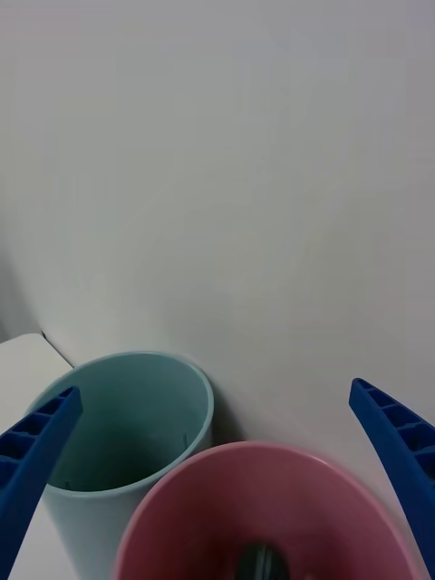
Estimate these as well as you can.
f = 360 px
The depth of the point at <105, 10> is 272mm.
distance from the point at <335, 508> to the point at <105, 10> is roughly 409mm
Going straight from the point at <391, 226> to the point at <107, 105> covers 268mm.
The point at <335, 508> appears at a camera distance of 249mm.
